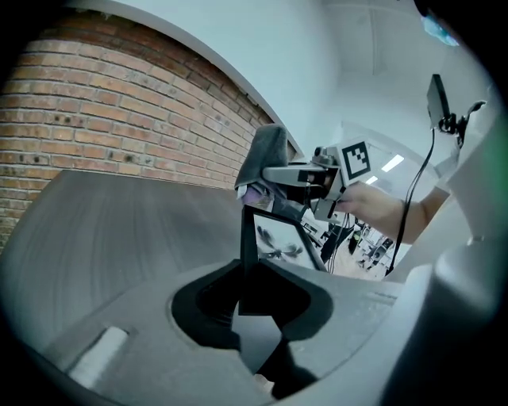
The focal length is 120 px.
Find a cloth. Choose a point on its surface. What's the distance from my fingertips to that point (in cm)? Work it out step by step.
Where the fingertips would meet: pixel (261, 257), depth ≈ 11.0 cm
Cloth: pixel (268, 147), depth ≈ 19.4 cm
Forward = object depth − fingertip depth = 19.4 − 11.0 = 8.4 cm
Right of the fingertips ≈ 1.9 cm
Down from the fingertips ≈ -14.9 cm
Total distance = √(forward² + right² + down²) = √(8.4² + 1.9² + (-14.9)²) = 17.2 cm
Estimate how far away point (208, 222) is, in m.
0.48
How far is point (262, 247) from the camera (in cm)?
13.5
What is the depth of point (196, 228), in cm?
41.1
